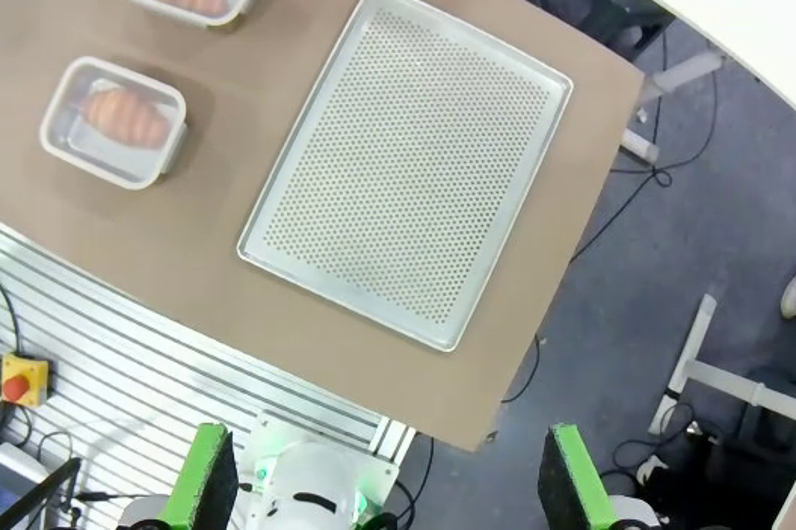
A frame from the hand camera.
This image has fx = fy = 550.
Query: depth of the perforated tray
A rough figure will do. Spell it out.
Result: Six hundred eighty-seven millimetres.
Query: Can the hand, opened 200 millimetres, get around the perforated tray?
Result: No.
